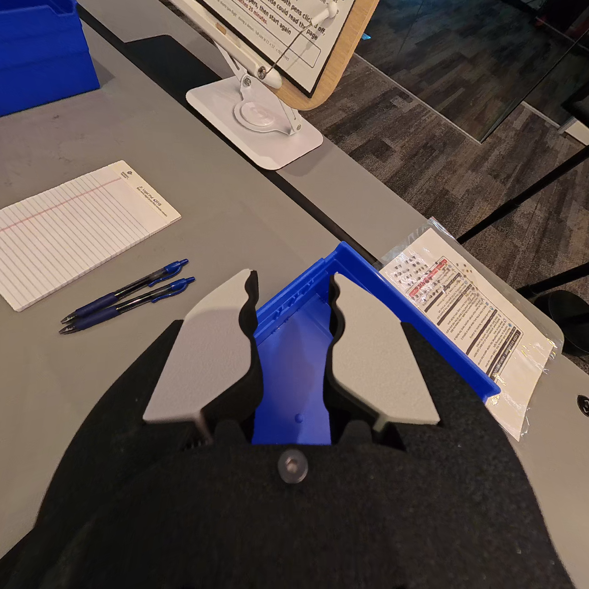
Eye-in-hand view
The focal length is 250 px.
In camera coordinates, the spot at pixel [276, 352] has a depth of 303 millimeters.
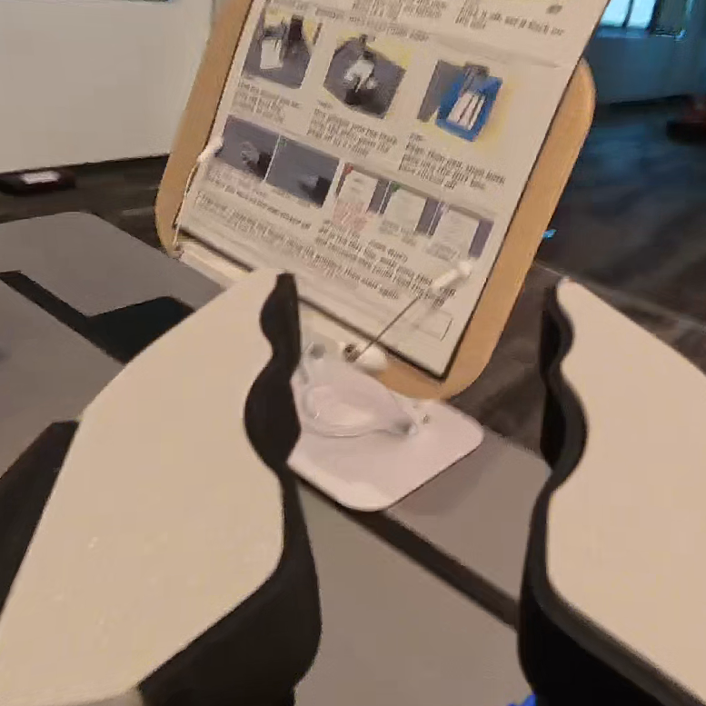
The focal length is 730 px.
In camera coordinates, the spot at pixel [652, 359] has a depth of 100 millimeters.
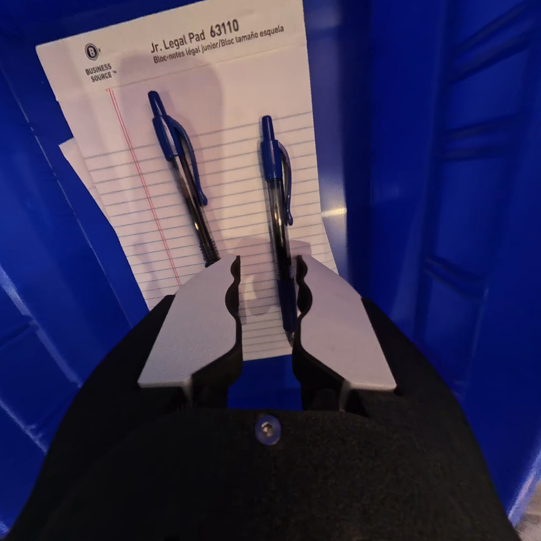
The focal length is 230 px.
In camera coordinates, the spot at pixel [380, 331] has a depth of 79 millimeters.
